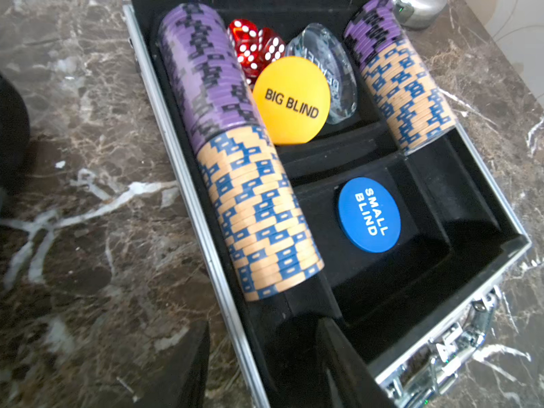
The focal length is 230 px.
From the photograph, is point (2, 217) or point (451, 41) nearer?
point (2, 217)

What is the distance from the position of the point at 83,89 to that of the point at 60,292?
0.106 m

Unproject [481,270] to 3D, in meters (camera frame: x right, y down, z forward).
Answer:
(0.121, 0.036, 0.137)

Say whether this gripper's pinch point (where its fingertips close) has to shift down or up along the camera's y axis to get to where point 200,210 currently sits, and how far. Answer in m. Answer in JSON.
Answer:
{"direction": "up", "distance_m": 0.048}

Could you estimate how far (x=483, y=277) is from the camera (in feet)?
0.441

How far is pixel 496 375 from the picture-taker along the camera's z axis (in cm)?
16.4

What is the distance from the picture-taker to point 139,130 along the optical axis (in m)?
0.132

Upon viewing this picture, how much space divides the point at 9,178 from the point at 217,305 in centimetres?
10.7

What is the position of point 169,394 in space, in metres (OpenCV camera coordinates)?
(-0.028, 0.049, 0.062)

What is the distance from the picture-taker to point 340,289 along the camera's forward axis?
0.141 meters

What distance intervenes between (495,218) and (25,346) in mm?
271

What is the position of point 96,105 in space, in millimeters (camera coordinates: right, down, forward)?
(-103, -54, 128)

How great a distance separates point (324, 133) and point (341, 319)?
11.5cm

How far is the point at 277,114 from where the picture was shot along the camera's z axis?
14.3 cm

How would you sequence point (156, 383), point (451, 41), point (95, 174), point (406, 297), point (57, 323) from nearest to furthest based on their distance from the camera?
point (156, 383) → point (57, 323) → point (95, 174) → point (406, 297) → point (451, 41)

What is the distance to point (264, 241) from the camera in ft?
0.312

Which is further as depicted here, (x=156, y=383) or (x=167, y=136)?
(x=167, y=136)

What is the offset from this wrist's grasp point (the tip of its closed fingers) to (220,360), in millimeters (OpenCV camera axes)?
(-21, 22, 16)

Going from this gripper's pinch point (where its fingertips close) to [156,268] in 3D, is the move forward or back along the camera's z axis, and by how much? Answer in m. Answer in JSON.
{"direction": "forward", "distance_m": 0.019}

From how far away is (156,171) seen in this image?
12.8cm

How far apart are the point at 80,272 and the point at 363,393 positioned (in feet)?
0.405

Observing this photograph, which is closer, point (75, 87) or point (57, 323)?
point (57, 323)

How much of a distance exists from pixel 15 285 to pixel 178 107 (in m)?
0.104

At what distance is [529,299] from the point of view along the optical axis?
0.646ft

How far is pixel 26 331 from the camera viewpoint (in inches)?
3.59

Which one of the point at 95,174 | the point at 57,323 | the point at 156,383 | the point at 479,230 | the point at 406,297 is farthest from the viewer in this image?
the point at 479,230

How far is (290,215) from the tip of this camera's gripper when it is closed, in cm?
4.8
